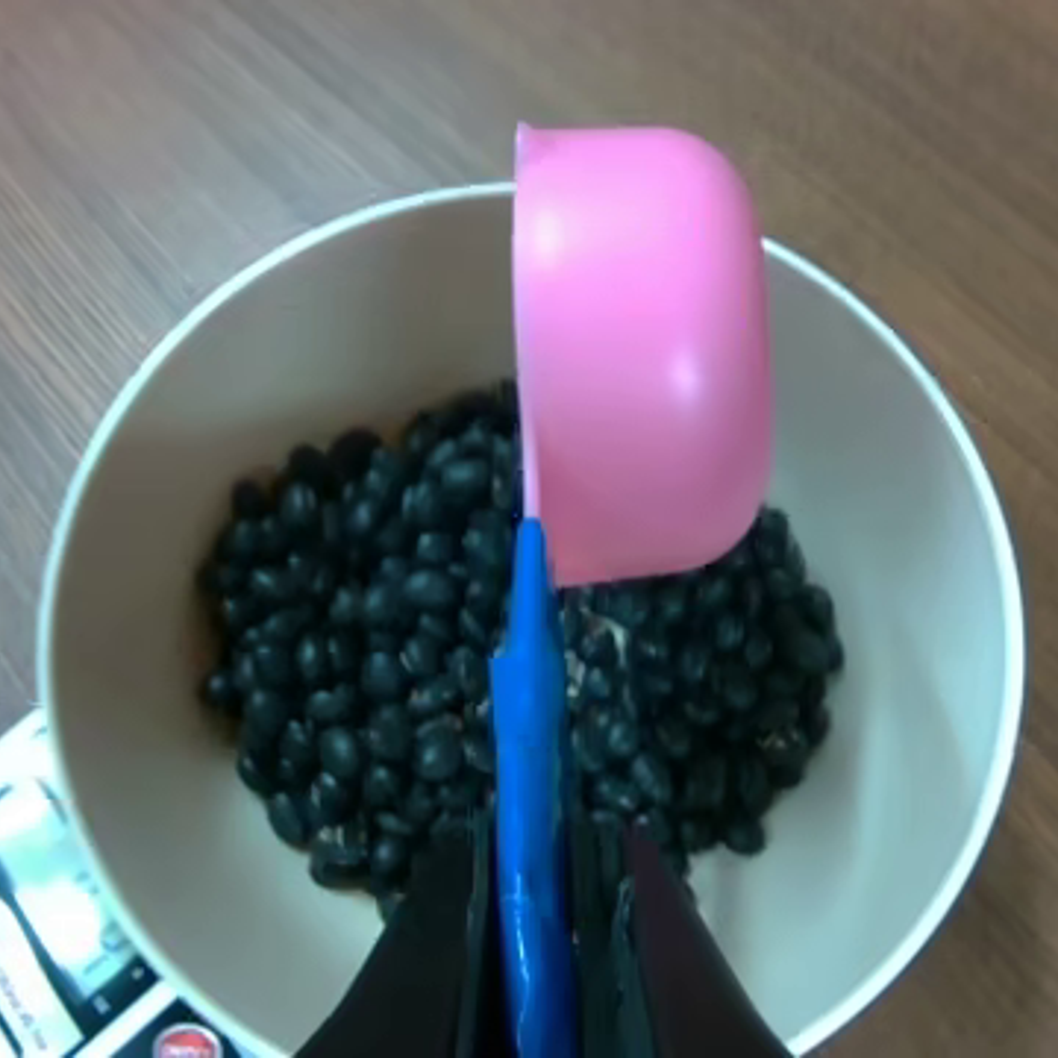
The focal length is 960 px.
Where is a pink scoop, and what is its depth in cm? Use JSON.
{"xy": [639, 280], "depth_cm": 12.5}
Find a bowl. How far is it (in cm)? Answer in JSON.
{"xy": [360, 324], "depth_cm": 20.9}
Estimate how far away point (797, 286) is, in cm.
18.7
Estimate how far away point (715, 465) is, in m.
0.13
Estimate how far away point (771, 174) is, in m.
0.33
